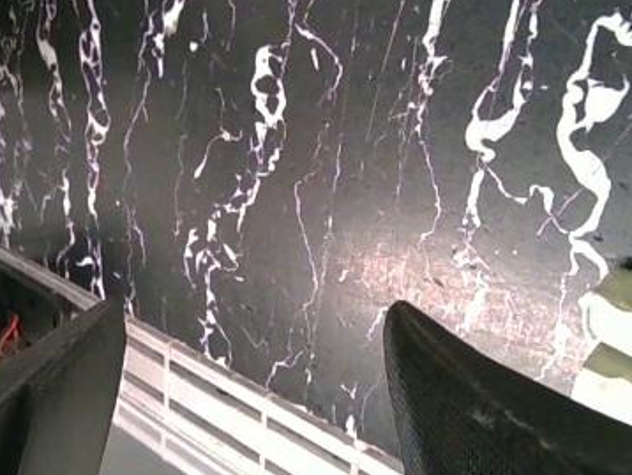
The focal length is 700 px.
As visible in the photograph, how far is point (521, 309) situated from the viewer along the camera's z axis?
0.316 m

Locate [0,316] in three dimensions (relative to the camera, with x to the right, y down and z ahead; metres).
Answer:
(-0.267, 0.067, 0.569)

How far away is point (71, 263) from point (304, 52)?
0.279 meters

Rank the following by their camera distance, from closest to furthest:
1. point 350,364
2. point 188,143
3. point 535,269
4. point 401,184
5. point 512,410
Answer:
point 512,410, point 535,269, point 401,184, point 350,364, point 188,143

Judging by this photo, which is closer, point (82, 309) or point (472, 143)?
point (472, 143)

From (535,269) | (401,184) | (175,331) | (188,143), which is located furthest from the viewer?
(175,331)

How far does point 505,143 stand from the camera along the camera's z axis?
306mm

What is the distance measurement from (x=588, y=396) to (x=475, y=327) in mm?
57

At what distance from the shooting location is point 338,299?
378 millimetres

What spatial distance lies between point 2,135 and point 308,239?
32.5 cm

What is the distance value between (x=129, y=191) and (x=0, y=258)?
203 millimetres

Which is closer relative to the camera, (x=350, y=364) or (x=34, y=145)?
(x=350, y=364)

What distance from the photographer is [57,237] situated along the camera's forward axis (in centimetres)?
53.8

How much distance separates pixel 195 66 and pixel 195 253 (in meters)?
0.117

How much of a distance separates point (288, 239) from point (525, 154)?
143 mm

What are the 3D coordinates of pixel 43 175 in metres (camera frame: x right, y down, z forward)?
(-0.216, -0.049, 0.534)

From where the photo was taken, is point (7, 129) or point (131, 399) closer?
point (131, 399)

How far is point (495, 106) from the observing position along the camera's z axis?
30.5 centimetres

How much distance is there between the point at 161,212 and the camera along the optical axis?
1.486 feet

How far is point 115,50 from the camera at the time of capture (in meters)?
0.451

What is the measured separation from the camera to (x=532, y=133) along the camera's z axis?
298mm

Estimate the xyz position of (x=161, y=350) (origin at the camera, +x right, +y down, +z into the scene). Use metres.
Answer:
(-0.109, 0.079, 0.483)

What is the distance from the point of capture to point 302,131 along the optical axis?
371 mm
